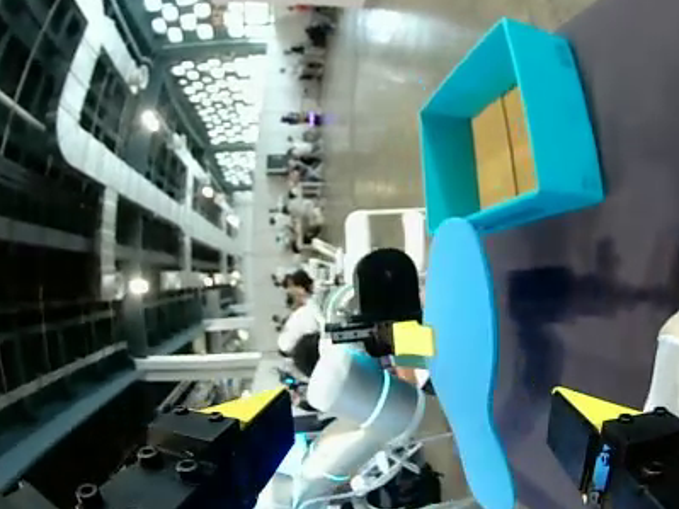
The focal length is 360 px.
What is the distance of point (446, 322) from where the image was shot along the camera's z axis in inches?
9.54

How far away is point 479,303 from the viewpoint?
0.205m

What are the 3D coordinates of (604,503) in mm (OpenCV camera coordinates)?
(62, 64, 55)

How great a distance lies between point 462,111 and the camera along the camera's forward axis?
746mm

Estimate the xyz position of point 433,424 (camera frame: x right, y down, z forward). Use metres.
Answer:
(0.813, 1.599, 3.003)

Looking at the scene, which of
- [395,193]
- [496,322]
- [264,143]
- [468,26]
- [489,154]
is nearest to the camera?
[496,322]

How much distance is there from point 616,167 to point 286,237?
7.778 m

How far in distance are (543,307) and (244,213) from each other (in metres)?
8.221

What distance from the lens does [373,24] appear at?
15.187 ft

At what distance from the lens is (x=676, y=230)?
0.292 metres

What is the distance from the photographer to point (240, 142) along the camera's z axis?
317.06 inches

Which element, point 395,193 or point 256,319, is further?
point 256,319

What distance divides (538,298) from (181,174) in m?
8.641

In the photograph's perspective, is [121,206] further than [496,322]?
Yes

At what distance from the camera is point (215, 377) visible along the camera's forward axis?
6.725 metres

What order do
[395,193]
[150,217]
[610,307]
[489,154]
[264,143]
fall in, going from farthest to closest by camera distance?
[264,143] > [150,217] > [395,193] > [489,154] > [610,307]

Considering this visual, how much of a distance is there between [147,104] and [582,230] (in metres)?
8.408

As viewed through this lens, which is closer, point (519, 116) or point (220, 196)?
point (519, 116)

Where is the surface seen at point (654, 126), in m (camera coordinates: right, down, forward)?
(0.394, -0.176, 0.308)

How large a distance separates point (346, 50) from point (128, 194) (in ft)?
16.533

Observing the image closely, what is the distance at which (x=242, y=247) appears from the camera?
8.258 meters

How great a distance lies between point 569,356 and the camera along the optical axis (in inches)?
19.57

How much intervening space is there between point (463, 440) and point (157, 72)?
9.039 metres
